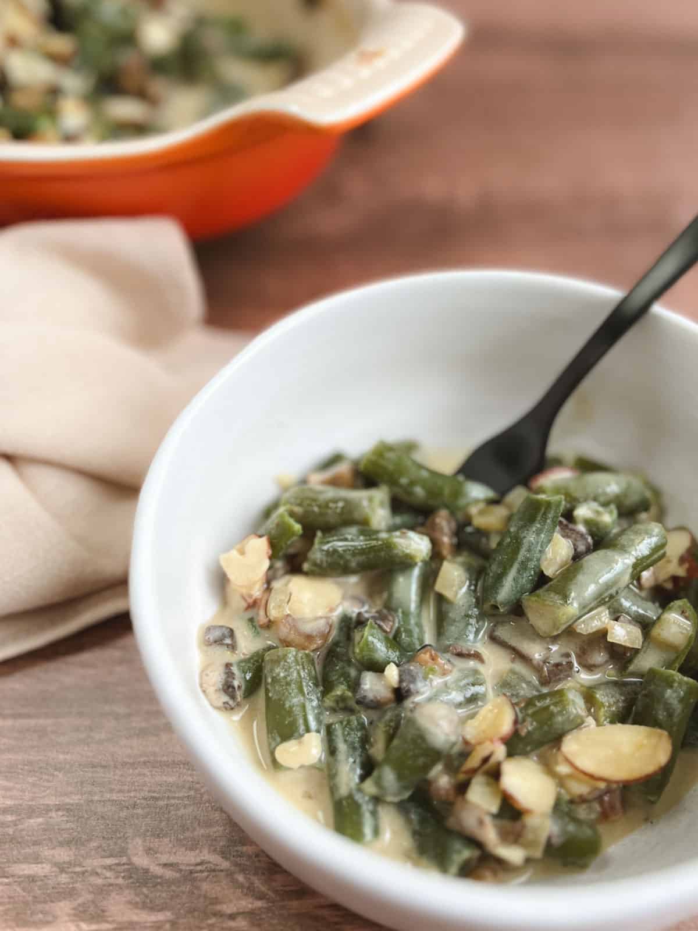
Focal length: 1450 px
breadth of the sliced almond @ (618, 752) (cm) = 1.0
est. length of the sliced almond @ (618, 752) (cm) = 2.0
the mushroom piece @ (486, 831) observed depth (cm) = 24.5
